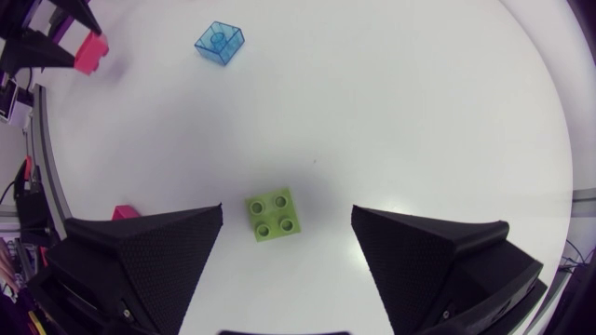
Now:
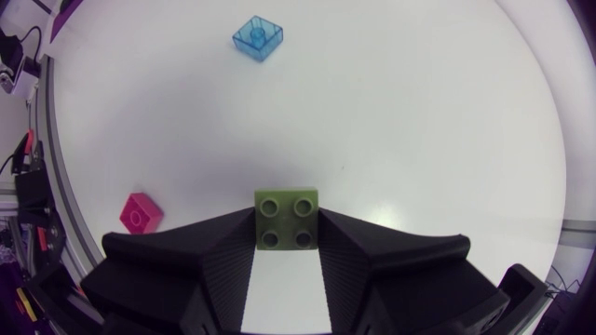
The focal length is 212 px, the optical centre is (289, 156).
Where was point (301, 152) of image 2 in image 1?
[270, 148]
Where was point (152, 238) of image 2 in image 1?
[90, 225]
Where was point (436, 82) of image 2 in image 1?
[412, 59]
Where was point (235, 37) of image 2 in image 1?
[197, 45]
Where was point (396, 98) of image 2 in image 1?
[367, 80]
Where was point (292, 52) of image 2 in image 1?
[255, 51]
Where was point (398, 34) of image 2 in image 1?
[365, 17]
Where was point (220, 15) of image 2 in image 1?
[187, 27]
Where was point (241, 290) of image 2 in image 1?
[192, 288]
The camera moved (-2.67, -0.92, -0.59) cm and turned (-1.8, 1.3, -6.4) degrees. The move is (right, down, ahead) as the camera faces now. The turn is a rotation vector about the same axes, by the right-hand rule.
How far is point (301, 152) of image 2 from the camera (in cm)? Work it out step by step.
Match in image 1: (270, 148)
Lens distortion: small
Corrected for the turn = (270, 148) rotated by (1.8, -1.3, 6.4) degrees = (266, 139)
Shift in x = 266 - 301 = -35 px
Pixels from centre = 266 - 289 = -23 px
Depth = (focal length × move right - pixels from centre × move ahead) / shift = (212 × (-2.67) - (-23) × (-0.59)) / (-35) = (-566.04 - 13.57) / (-35) = -579.61 / (-35) = 16.6 cm
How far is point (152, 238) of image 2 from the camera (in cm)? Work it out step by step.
Match in image 1: (90, 225)
Lens distortion: too large to triangulate
Estimated depth ≈ 4.5 cm
